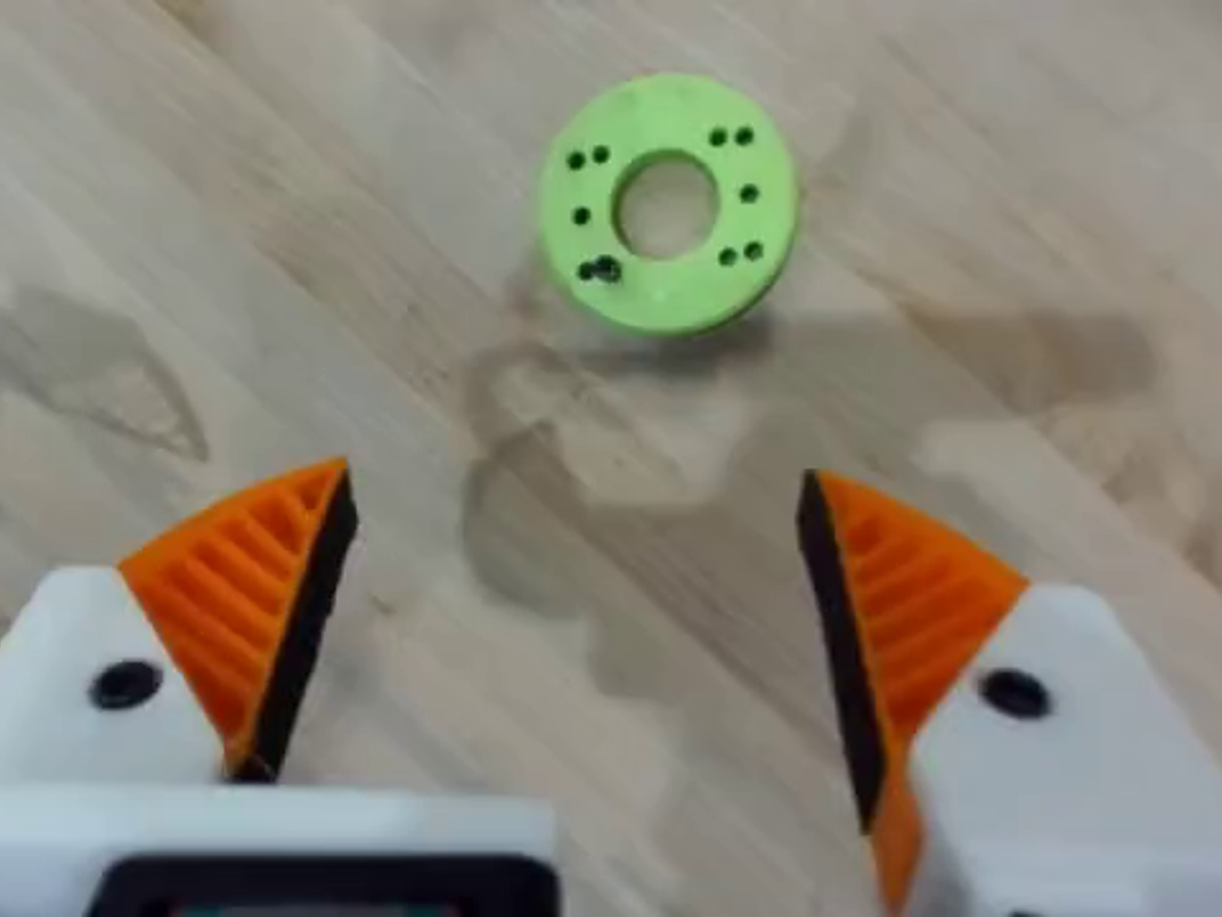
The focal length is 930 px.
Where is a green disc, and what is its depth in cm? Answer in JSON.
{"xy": [668, 115], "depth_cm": 31.6}
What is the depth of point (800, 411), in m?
0.337
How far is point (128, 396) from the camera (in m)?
0.376
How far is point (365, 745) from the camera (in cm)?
37.4
